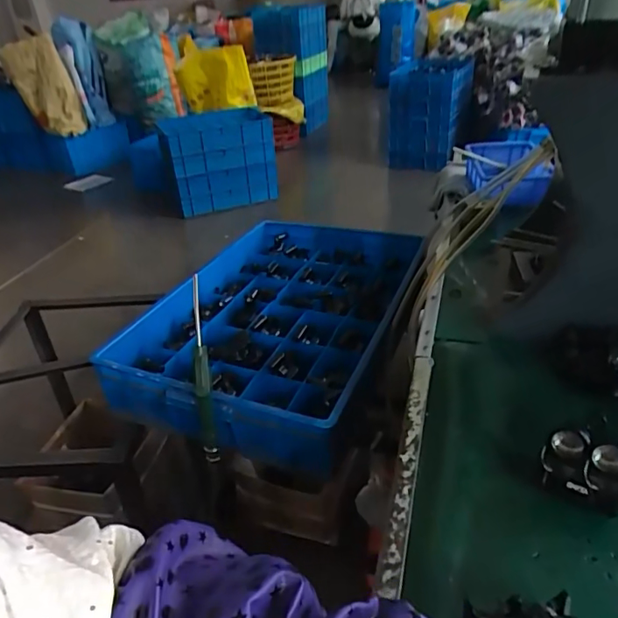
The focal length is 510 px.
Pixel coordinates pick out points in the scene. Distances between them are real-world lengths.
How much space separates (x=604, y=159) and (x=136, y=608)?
0.58 m

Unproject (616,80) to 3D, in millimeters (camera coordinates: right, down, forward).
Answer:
(298, -222, 495)

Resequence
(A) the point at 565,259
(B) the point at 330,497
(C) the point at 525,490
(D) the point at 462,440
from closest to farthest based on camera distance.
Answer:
1. (C) the point at 525,490
2. (D) the point at 462,440
3. (A) the point at 565,259
4. (B) the point at 330,497

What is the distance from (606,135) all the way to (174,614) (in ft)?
1.86

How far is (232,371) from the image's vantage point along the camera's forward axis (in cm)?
84.4

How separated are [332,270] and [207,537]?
2.722 ft

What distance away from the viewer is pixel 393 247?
3.806 ft

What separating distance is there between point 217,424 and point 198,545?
441 millimetres

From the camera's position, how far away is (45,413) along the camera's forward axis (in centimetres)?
140.9

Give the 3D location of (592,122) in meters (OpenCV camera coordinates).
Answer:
(0.291, -0.191, 0.524)

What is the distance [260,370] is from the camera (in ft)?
2.69

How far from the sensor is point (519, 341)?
60.8 centimetres

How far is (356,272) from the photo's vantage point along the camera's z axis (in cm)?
105.8

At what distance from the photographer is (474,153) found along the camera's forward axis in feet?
3.42

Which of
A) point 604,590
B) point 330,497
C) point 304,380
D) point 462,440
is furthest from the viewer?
point 330,497

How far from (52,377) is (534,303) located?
127.3 cm

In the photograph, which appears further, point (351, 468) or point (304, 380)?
point (351, 468)

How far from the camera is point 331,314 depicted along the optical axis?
0.96m

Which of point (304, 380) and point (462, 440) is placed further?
point (304, 380)

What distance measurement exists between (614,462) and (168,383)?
569 mm

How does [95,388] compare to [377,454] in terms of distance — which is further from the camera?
[95,388]

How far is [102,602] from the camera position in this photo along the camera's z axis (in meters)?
0.24

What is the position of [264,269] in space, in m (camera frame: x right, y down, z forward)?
(-0.098, -0.088, 1.129)
